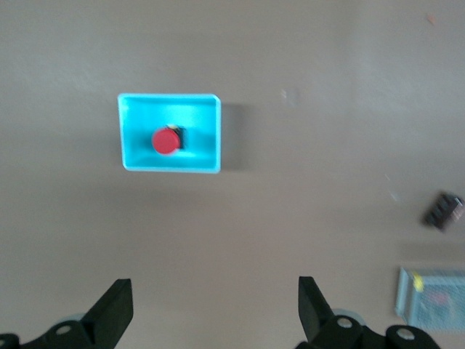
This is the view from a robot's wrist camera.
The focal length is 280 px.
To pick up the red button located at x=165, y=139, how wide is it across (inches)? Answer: 1.5 in
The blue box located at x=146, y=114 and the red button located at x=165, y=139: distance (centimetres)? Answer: 10.1 cm
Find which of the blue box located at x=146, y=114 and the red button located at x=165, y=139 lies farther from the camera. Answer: The blue box
